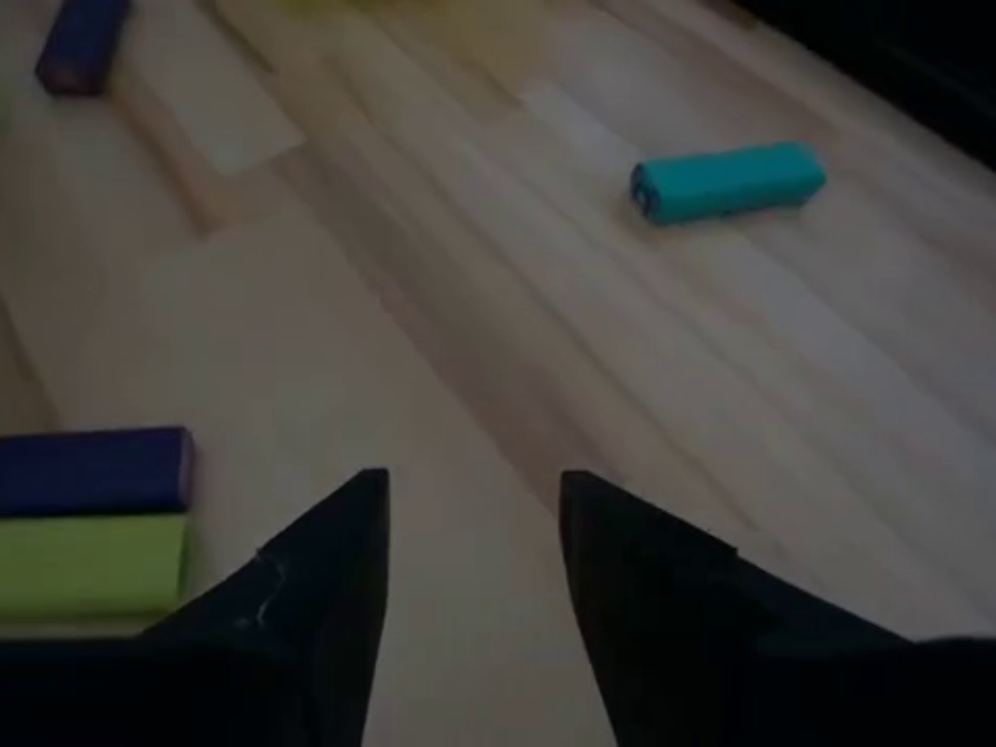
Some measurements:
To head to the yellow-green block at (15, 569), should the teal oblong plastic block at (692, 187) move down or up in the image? Down.
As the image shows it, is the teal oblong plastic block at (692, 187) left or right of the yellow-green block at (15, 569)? Right.
